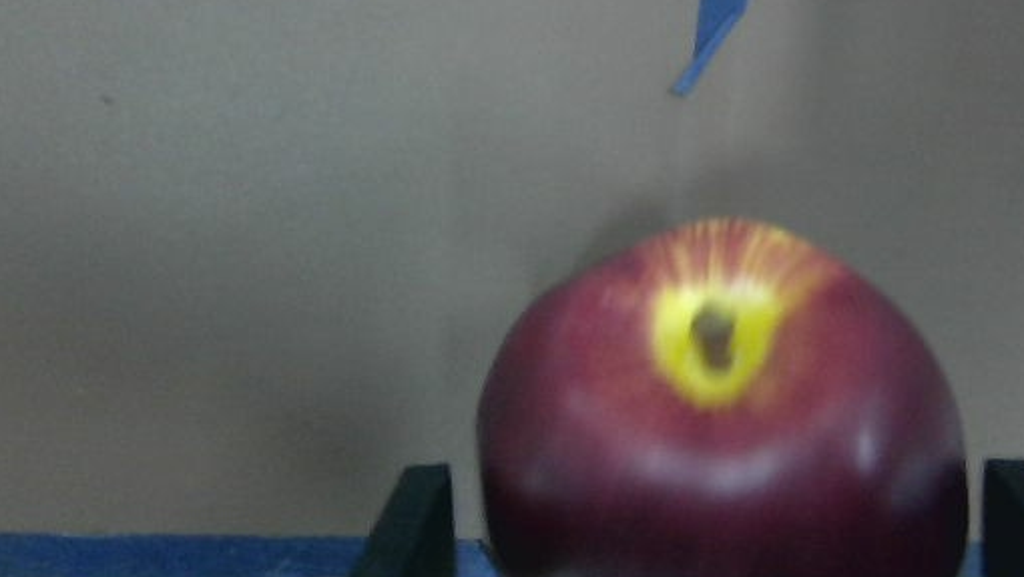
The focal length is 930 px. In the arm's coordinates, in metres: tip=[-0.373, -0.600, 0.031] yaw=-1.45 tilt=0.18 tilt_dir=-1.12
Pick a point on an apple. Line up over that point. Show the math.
Apple: pixel (721, 447)
Going straight down, the gripper lands at: (712, 488)
Gap right in the picture ≈ -0.003 m
Gap up in the picture ≈ 0.015 m
Picture right, in the arm's axes = (cos(yaw), sin(yaw)) = (cos(-1.45), sin(-1.45)) = (0.121, -0.993)
Picture up, in the arm's axes = (-sin(yaw), cos(yaw)) = (0.993, 0.121)
Move = gap right · picture right + gap up · picture up = -0.003 · (0.121, -0.993) + 0.015 · (0.993, 0.121) = (0.015, 0.005) m
Goal = tip + move = (-0.373, -0.600) + (0.015, 0.005) = (-0.358, -0.595) m
Distance to move = √(0.015² + 0.005²) = 0.016 m
Lined up to begin with (within 0.02 m)? 0.016 < 0.02, so yes
